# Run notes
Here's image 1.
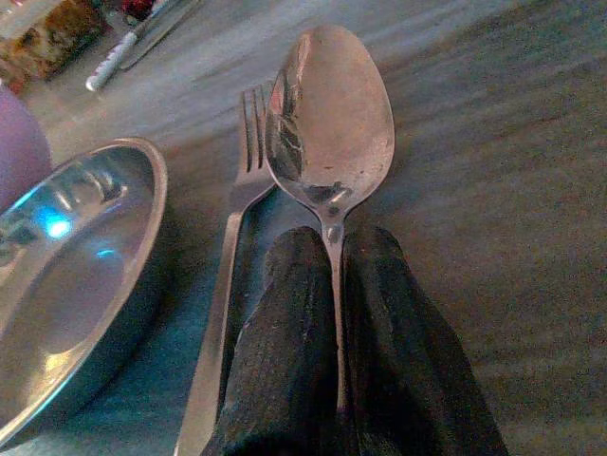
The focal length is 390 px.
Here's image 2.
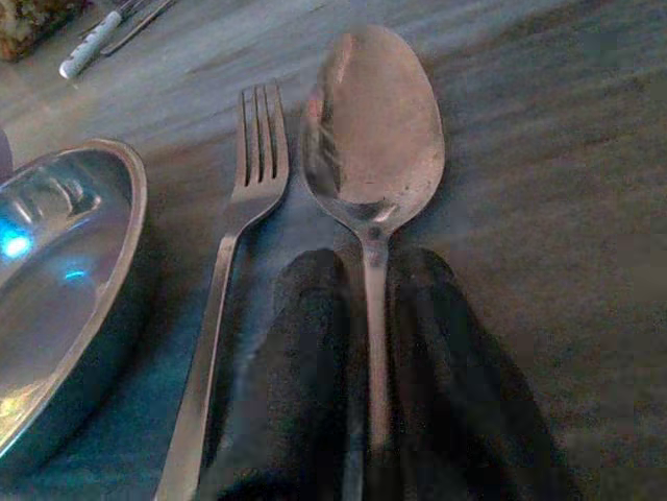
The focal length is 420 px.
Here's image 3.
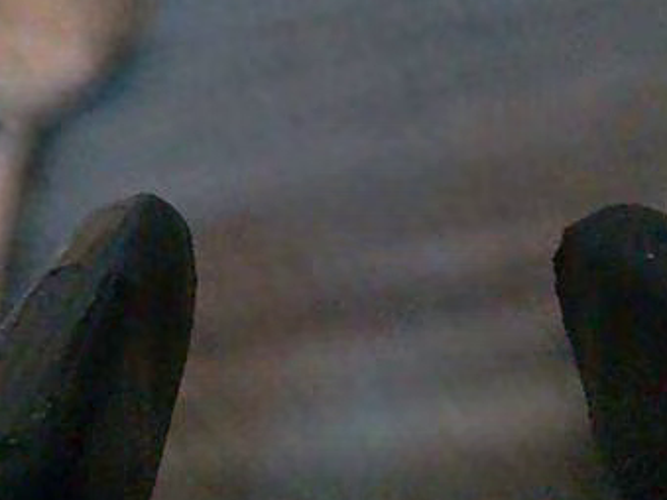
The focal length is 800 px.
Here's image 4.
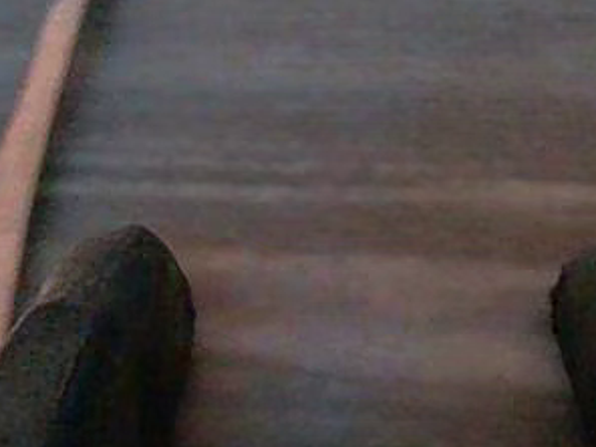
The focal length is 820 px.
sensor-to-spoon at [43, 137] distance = 5 in
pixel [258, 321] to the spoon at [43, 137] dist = 2 in
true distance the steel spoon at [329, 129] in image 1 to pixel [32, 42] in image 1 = 18 in
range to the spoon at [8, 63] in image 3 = 6 in
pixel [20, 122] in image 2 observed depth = 12 in
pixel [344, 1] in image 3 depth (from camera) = 6 in
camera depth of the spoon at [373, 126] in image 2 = 5 in
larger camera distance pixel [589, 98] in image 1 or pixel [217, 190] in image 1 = pixel [217, 190] in image 1
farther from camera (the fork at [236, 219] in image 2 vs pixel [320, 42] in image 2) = pixel [320, 42] in image 2
